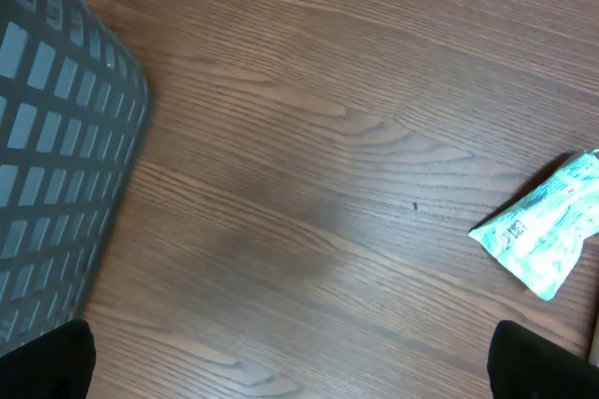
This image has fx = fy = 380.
L/R offset from the jaws to the grey basket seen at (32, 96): 147mm left.
L/R offset from the jaws to the teal packet: 226mm right.
Wrist-cam up/down from the gripper axis toward the grey basket: Up.
TCP to the grey basket along tool axis: 153mm.
the teal packet ahead of fingertips along the gripper's pointing direction: 224mm.
